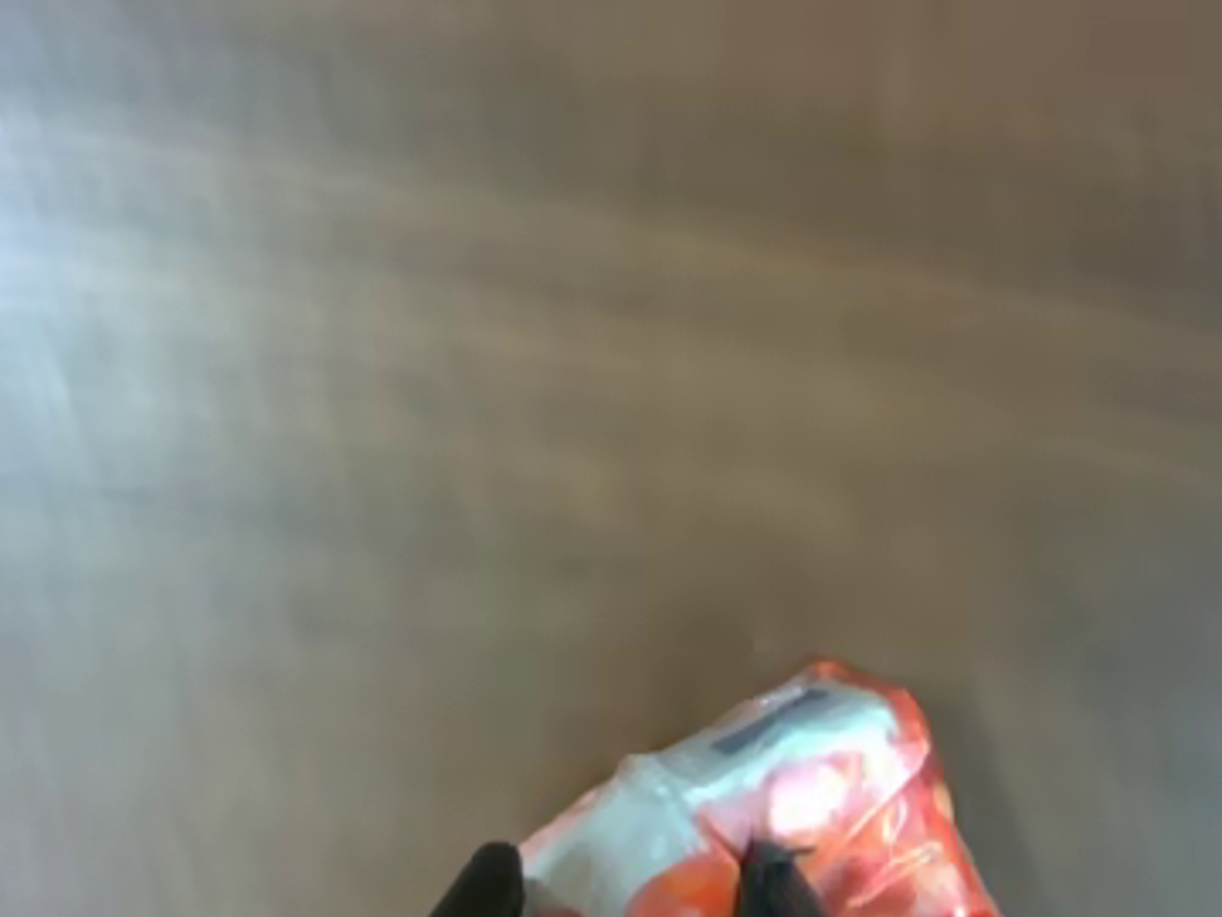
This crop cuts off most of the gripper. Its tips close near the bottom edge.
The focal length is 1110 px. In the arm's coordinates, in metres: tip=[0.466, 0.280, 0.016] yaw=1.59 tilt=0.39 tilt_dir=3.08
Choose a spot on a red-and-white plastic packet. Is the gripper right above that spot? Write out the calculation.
Red-and-white plastic packet: pixel (806, 772)
Where the gripper would land: (632, 896)
Offset right in the image ≈ 0.017 m
Offset up in the image ≈ 0.007 m
Image right, in the arm's axes = (cos(yaw), sin(yaw)) = (cos(1.59), sin(1.59)) = (-0.019, 1.000)
Image up, in the arm's axes = (-sin(yaw), cos(yaw)) = (-1.000, -0.019)
Move = offset right × image right + offset up × image up = 0.017 × (-0.019, 1.000) + 0.007 × (-1.000, -0.019) = (-0.007, 0.017) m
Goal = tip + move = (0.466, 0.280) + (-0.007, 0.017) = (0.459, 0.297) m
Length of the move = √((-0.007)² + 0.017²) = 0.018 m
Lined up (within 0.02 m)? 0.018 < 0.02, so yes
